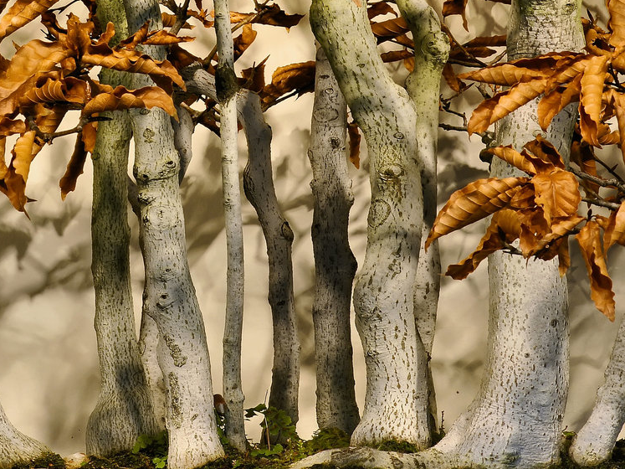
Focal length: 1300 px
Does the white bark trunk at pixel (x=426, y=149) fall at a range of less than 230 mm from the camera?
no
Does the point at (x=555, y=13) fall at a range of less than 800 mm from the camera?
yes
Does the dry brown leaf at pixel (x=474, y=204) fall at a range of less than 190 mm from the camera?
no
